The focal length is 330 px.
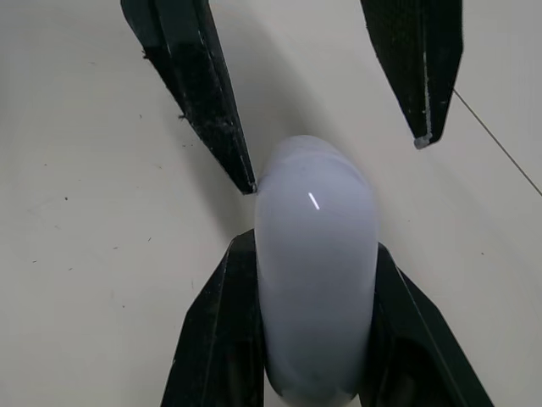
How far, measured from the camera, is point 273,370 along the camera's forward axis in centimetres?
6.4

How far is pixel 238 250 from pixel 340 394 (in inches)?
1.40

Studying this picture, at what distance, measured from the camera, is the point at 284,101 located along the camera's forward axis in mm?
183

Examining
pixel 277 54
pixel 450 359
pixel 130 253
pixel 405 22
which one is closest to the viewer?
pixel 450 359

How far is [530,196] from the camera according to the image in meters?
0.20

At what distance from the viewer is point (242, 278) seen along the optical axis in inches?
2.63

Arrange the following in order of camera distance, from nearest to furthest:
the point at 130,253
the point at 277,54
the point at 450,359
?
the point at 450,359 → the point at 130,253 → the point at 277,54

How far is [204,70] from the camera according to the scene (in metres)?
0.07

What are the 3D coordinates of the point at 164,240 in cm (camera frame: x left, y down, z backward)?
(4.2, 1.4, -12.9)

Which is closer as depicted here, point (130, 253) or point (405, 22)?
point (405, 22)

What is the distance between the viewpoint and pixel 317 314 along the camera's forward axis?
5.8 cm

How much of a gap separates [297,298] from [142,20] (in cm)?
6.4

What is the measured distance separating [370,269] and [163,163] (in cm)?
11.1

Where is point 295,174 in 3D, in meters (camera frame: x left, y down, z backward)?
(-0.004, -0.006, -0.063)

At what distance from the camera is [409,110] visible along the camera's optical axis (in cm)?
8.3

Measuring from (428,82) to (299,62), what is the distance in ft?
0.44

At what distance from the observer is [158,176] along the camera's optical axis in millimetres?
142

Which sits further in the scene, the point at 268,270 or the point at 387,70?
the point at 387,70

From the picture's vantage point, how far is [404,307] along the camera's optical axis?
6.1cm

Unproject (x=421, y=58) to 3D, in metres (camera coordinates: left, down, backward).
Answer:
(-0.034, -0.033, -0.074)

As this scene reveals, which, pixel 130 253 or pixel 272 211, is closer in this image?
pixel 272 211

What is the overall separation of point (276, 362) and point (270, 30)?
0.20m

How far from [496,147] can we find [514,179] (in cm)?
2.4
